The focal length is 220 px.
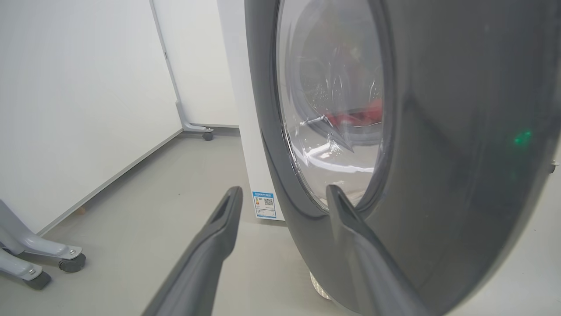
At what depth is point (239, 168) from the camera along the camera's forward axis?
93.2cm

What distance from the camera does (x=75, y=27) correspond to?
2.166 ft

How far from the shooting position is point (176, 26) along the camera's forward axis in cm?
92.8

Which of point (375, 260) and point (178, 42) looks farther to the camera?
point (178, 42)

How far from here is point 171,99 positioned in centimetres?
110.3

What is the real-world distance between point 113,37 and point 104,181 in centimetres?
56.1

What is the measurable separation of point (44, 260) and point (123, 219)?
8.98 inches

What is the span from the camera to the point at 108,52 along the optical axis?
30.50 inches

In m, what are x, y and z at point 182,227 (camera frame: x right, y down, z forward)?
(-0.299, 0.227, 0.675)

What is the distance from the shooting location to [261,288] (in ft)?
1.614

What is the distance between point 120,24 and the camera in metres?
0.795

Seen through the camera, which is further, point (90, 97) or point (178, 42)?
point (178, 42)

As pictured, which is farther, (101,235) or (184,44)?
(184,44)

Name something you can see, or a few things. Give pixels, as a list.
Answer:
- door (438, 131)

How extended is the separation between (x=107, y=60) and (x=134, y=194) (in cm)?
51.4

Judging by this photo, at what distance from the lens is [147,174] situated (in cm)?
94.9

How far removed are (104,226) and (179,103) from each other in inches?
26.59

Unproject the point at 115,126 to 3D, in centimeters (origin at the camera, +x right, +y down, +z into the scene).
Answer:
(-65.6, -11.4, 85.8)
